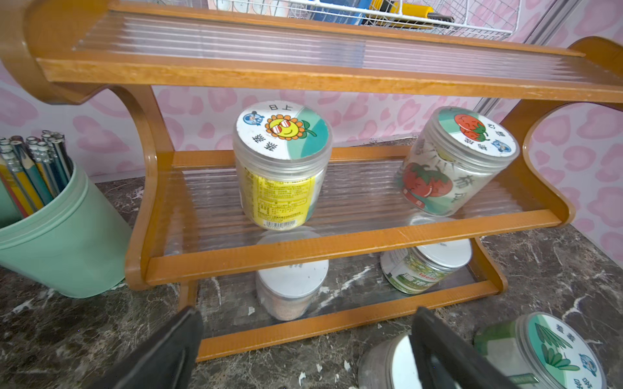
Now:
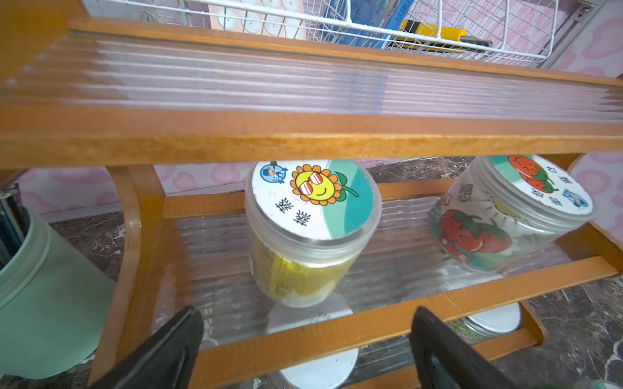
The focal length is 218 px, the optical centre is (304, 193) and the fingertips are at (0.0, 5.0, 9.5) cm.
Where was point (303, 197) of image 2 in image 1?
[274, 134]
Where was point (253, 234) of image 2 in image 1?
[238, 161]
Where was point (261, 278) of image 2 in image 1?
[248, 206]
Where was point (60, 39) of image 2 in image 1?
[103, 16]
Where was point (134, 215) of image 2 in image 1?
[151, 151]
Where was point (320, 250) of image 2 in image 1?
[282, 166]
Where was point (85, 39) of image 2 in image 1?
[118, 16]
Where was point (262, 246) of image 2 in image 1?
[245, 171]
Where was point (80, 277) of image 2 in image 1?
[109, 218]
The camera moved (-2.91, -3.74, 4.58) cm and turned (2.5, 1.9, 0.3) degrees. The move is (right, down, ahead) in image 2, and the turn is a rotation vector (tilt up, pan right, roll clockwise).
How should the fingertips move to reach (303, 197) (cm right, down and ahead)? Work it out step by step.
Match in image 1: (274, 134)
Lens distortion: small, but non-square pixels can throw off triangulation
Estimated depth ≈ 12.3 cm
Right of the camera = (x - centre x) × depth / focal length = (303 - 304) × 12.3 / 218 = -0.1 cm
Down from the camera = (y - centre y) × depth / focal length = (197 - 193) × 12.3 / 218 = 0.2 cm
From the fingertips = (right, down, depth) - fingertips = (-0.1, 0.2, 12.3) - (0.0, 5.0, 9.5) = (-0.1, -4.8, 2.8) cm
Is that point where the fingertips would close? no
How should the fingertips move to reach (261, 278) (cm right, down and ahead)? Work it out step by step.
Match in image 1: (248, 206)
Lens distortion: small
Corrected for the turn = (248, 206) rotated by (-2.5, -1.9, -0.3) degrees = (240, 216)
Parallax in y = 216 - 278 = -62 px
Pixels from centre = 216 - 193 = 23 px
Depth = (focal length × move down - pixels from centre × move ahead) / parallax = (218 × (-3.74) - 23 × 4.58) / (-62) = (-815.32 - 105.34) / (-62) = -920.66 / (-62) = 14.8 cm
Right of the camera ≈ -2.9 cm
Down from the camera ≈ 5.4 cm
From the fingertips = (right, down, depth) - fingertips = (-2.9, 5.4, 14.8) - (0.0, 5.0, 9.5) = (-2.9, 0.4, 5.3) cm
Is that point where the fingertips would close? no
